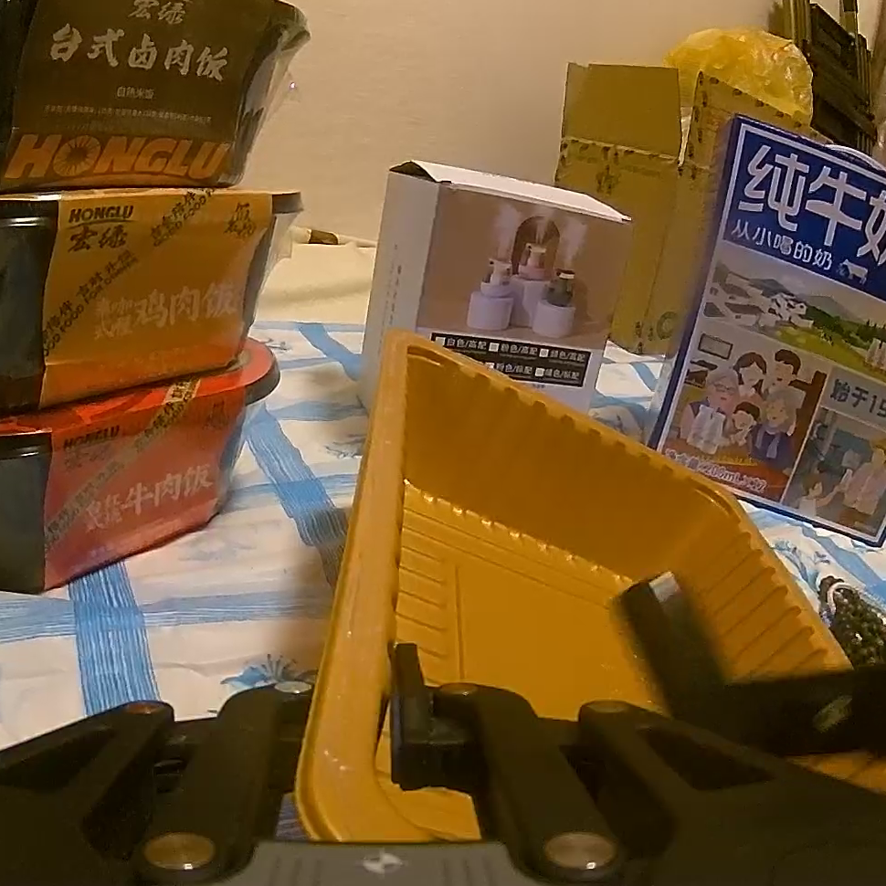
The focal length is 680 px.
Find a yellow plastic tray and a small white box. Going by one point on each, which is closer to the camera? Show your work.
Yellow plastic tray: at (502, 518), depth ≈ 34.4 cm
Small white box: at (508, 270), depth ≈ 38.9 cm
Depths: 34.4 < 38.9
Closer: yellow plastic tray
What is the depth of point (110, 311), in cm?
24.8
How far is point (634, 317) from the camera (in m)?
0.85
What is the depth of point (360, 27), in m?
0.98
